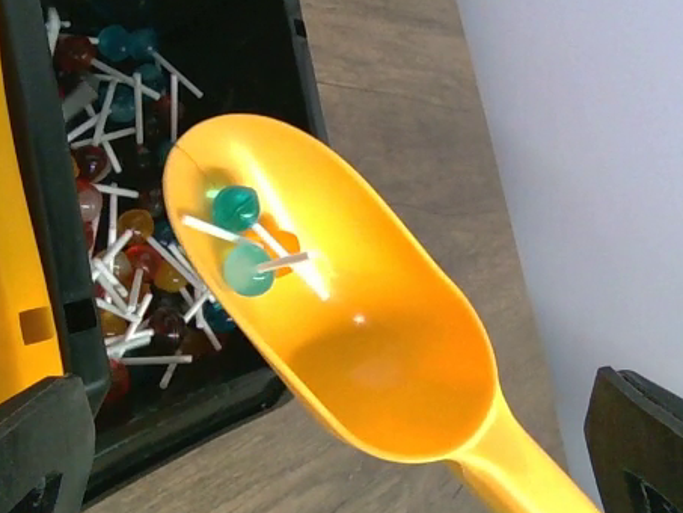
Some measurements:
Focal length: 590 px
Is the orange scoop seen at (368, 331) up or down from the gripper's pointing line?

down

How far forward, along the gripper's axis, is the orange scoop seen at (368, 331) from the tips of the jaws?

8.5cm

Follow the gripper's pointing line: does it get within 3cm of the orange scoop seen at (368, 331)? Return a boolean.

false

